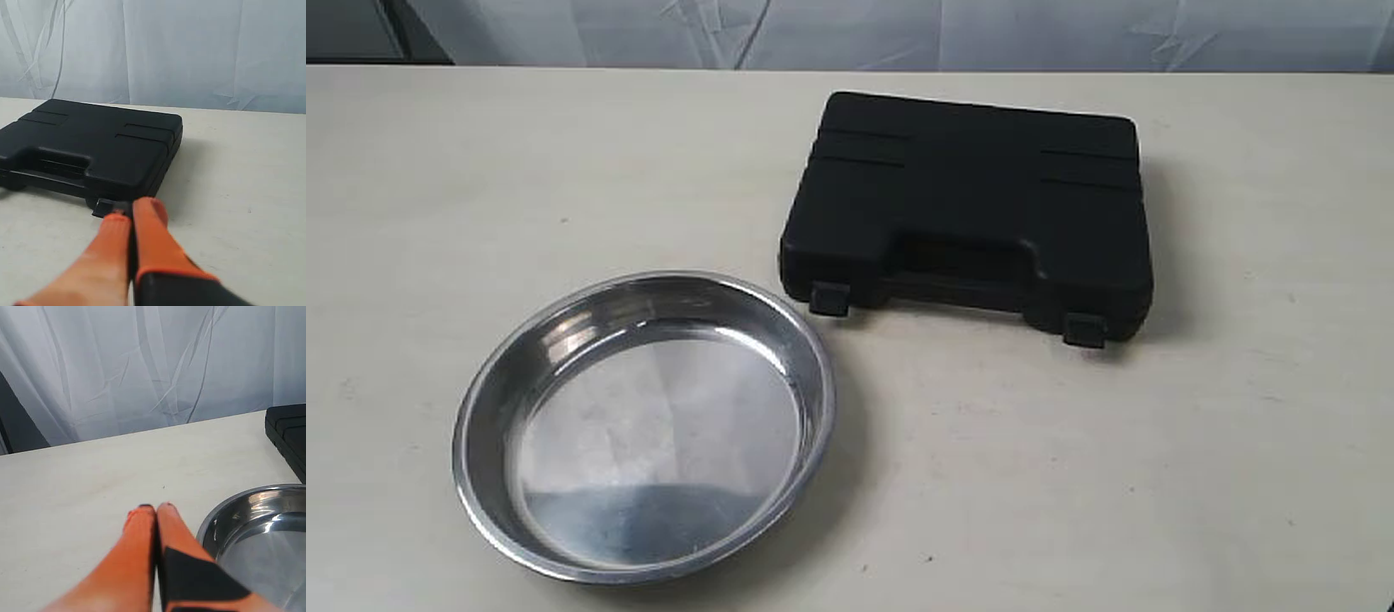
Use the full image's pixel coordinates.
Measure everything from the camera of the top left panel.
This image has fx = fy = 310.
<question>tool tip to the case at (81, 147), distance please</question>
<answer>~34.0 centimetres</answer>
